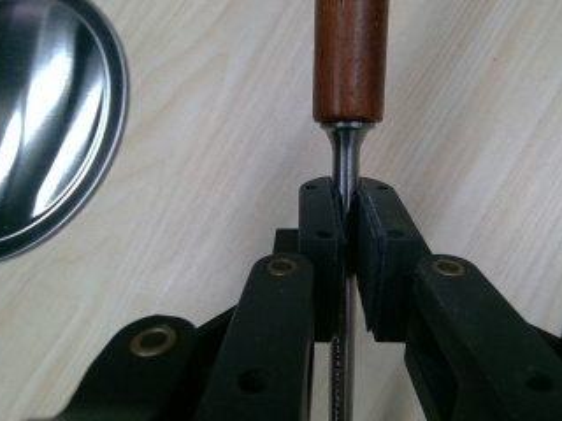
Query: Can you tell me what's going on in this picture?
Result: A black gripper is holding the metal shaft of a wooden-handled utensil above a light wood-grained surface, with a shiny round metal object off to the left.
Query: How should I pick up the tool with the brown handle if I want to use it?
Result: Hold it by the wooden handle rather than by the metal shaft.
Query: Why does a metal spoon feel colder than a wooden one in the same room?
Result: Metal conducts heat away from your hand faster than wood does, so it feels colder even at the same temperature.
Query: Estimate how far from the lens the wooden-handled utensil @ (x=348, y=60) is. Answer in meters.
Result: 0.09
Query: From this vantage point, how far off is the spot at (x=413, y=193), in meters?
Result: 0.15
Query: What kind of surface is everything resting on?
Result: A pale, wood-grained surface
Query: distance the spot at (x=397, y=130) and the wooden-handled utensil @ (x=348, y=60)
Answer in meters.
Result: 0.07
